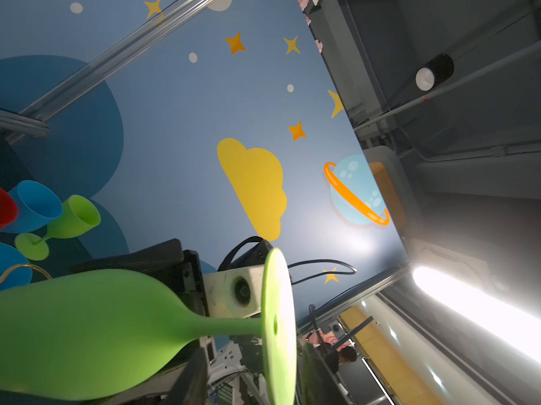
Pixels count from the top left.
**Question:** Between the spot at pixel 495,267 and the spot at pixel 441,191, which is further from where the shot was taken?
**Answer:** the spot at pixel 441,191

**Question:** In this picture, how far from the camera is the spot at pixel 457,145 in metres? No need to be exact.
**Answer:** around 2.8 m

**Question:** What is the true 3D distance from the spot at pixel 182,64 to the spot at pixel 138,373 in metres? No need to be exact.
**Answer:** around 0.8 m

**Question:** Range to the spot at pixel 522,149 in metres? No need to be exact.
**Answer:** around 2.0 m

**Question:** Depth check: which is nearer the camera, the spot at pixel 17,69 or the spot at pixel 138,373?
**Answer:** the spot at pixel 138,373

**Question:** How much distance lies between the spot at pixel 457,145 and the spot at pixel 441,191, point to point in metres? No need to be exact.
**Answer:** around 0.5 m

